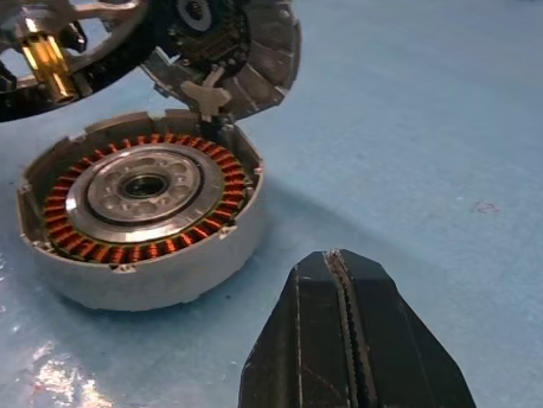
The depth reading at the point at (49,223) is 7.1 inches.
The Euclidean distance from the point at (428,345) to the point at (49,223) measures 6.1 inches.
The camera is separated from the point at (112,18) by 7.5 inches.
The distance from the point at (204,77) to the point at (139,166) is 1.9 inches.
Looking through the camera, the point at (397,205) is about 8.6 inches away.
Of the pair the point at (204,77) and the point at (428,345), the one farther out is the point at (204,77).
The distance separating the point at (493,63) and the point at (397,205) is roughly 6.4 inches.
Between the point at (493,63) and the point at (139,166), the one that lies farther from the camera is the point at (493,63).
